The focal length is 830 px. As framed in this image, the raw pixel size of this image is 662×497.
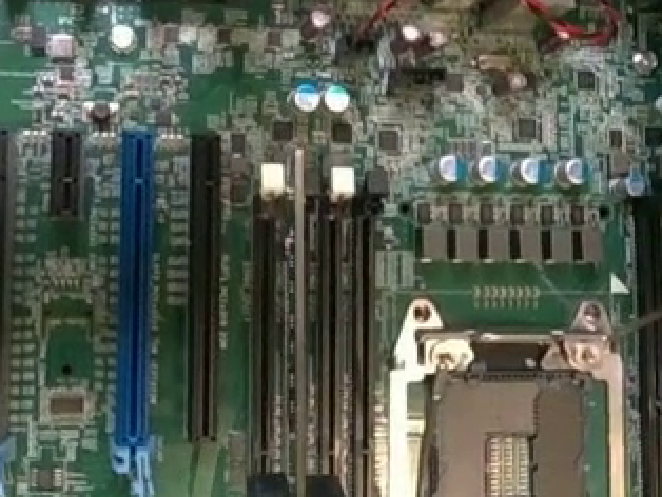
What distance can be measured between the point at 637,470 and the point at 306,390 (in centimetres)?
11.2

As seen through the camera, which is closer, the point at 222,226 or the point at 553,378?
the point at 222,226

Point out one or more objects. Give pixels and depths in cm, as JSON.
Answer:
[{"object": "square silver processor socket", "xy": [509, 458], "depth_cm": 27.0}]

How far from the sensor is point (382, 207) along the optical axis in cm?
24.8

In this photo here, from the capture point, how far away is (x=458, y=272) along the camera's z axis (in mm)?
268

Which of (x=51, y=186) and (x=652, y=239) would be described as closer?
(x=51, y=186)

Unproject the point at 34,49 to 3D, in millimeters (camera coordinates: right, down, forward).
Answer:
(-89, -60, 238)

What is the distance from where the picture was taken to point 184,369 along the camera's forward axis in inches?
9.75

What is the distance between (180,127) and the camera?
9.78 inches

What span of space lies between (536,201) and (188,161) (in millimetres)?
112

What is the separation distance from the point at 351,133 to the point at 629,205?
95 mm

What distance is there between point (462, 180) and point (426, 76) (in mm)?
35

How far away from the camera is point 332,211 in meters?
0.254

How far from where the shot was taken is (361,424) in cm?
25.7

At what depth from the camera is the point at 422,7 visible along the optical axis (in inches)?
10.46

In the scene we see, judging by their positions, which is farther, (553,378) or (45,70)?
(553,378)

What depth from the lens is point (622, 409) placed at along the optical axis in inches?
11.02

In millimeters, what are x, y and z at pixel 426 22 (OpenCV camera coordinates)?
(30, -73, 266)
